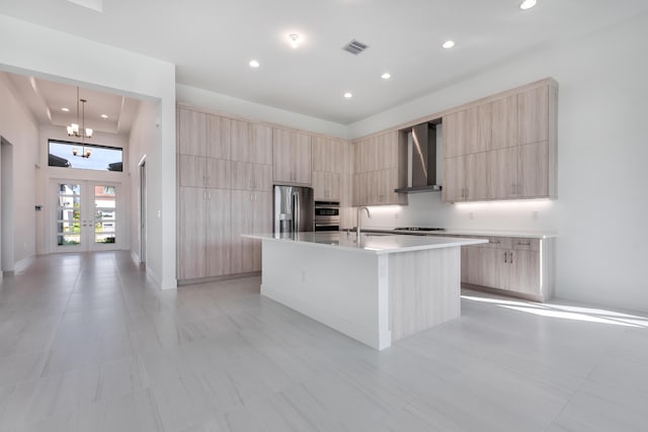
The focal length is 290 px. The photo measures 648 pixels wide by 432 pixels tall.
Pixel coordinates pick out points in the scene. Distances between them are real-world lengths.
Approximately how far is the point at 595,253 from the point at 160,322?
16.3 ft

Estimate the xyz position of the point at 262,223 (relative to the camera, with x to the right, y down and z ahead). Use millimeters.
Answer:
(-1107, 128, 5301)

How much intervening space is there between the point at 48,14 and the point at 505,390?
534cm

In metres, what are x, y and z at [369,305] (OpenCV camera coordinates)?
(0.37, 0.73, 2.41)

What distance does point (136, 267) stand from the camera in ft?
19.7

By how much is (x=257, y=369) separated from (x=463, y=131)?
4.37 m

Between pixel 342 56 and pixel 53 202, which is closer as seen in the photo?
pixel 342 56

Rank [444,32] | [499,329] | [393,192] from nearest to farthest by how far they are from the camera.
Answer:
[499,329]
[444,32]
[393,192]

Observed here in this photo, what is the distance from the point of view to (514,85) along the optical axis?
13.7ft

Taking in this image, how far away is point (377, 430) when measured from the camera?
1400mm

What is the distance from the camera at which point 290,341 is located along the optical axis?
2439mm

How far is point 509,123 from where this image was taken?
4.01 meters

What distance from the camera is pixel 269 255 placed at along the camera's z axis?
153 inches

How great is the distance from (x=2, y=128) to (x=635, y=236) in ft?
30.4

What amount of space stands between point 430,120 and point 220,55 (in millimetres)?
3471

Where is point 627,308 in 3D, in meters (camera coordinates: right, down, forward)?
(3.42, 1.04, 3.31)

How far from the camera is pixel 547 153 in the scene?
367 cm

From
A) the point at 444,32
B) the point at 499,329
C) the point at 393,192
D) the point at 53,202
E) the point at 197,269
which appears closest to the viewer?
the point at 499,329

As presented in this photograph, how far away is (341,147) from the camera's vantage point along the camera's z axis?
21.3 feet

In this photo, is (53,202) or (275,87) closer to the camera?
(275,87)

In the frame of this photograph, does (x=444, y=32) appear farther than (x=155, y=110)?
No

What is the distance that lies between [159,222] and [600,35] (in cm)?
635

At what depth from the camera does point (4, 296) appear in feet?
12.1
